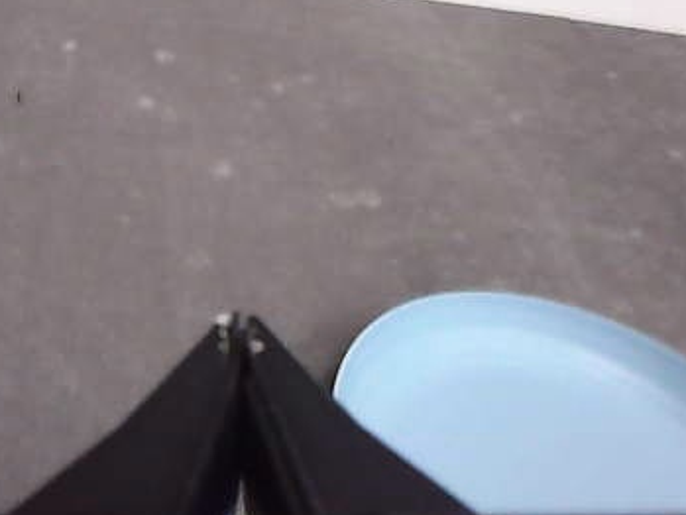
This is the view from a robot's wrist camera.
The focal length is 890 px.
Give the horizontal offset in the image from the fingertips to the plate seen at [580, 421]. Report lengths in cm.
right 14.5 cm
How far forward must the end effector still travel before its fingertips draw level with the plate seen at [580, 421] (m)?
roughly 0.204 m
